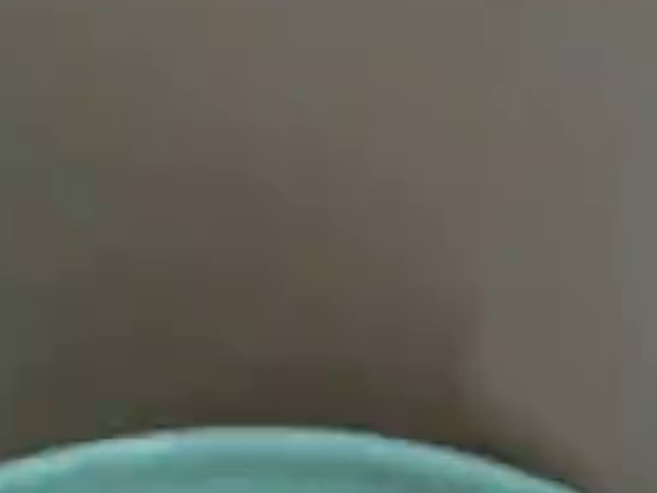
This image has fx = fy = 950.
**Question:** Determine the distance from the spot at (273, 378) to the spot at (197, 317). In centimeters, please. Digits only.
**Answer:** 1.4

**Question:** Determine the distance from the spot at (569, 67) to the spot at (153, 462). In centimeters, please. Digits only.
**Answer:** 7.5

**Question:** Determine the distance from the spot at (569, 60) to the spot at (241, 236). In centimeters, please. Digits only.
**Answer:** 4.8

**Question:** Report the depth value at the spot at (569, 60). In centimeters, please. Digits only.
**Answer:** 11.9

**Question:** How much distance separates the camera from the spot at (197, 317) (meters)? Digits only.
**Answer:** 0.133

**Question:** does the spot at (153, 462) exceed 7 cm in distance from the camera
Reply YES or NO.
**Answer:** YES

